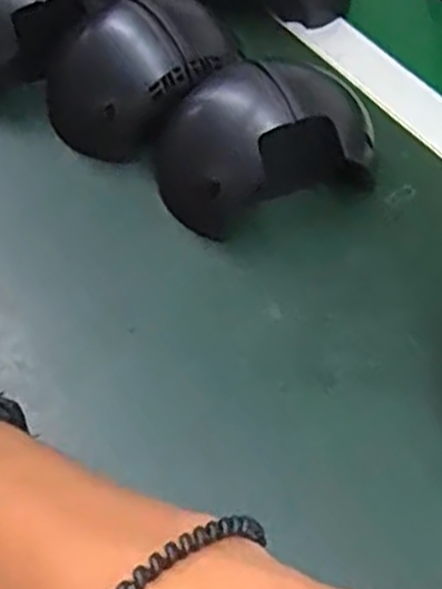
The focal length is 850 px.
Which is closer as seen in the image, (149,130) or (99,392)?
(99,392)

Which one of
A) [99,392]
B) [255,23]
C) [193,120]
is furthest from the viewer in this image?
[255,23]

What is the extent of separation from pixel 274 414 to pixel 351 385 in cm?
4.1

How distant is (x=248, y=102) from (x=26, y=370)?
0.606 ft

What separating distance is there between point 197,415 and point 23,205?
0.158 m

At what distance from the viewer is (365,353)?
17.41 inches

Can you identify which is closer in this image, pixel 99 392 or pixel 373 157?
pixel 99 392

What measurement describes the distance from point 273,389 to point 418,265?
0.339ft

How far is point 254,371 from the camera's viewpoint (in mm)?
438

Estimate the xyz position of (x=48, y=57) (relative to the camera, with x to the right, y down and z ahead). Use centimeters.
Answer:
(-10.6, -14.4, 50.5)

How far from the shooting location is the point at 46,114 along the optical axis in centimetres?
51.4

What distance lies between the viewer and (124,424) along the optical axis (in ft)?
1.394

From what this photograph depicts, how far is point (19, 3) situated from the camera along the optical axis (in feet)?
1.644

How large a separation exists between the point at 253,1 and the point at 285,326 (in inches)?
9.54

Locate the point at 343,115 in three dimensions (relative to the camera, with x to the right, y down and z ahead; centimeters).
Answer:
(7.2, -10.5, 48.6)

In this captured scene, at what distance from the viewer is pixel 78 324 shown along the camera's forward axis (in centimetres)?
44.3

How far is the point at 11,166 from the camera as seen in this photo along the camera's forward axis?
1.650ft

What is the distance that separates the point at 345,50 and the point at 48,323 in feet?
0.938

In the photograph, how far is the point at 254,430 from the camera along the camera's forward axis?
43.2 cm

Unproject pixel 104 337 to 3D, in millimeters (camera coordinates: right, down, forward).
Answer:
(-59, 21, 439)

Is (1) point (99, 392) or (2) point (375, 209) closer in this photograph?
(1) point (99, 392)

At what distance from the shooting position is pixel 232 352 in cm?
44.1

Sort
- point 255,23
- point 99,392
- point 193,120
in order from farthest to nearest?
point 255,23 → point 193,120 → point 99,392
